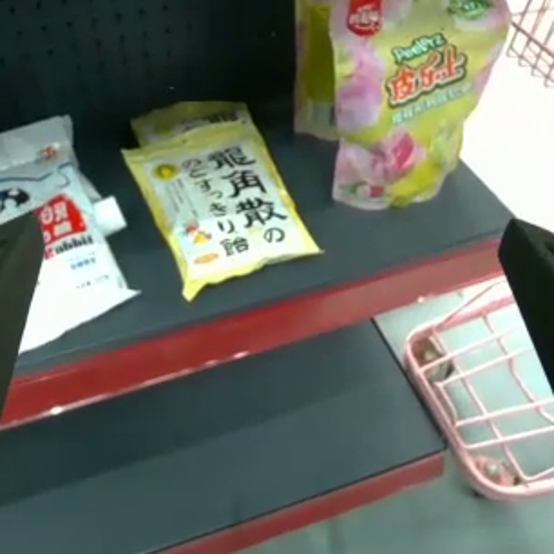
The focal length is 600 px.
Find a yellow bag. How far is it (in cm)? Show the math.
Position in the image: (201, 165)
Endpoints: (153, 217), (273, 165)
Apparent size = sqrt((273 - 153)**2 + (217 - 165)**2) = 131 px
Real size ~ 13.2 cm
Depth = focal length * real size / apparent size = 600 * 13.2 / 131 = 60.5 cm
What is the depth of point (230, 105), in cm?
68.0
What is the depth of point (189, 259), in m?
0.518
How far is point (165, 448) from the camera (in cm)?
83.8
